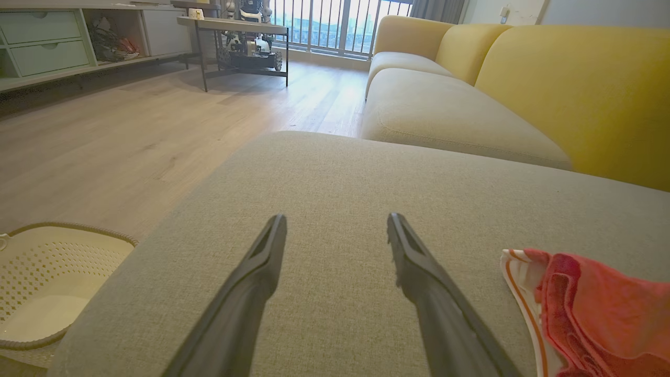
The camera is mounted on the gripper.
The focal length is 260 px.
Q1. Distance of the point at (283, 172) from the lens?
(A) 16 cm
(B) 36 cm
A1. B

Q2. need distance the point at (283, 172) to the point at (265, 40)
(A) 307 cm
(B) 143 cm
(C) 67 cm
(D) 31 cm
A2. A

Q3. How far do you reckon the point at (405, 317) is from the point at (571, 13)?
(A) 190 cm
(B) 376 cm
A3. A

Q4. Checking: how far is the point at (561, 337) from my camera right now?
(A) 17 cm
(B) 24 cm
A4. A

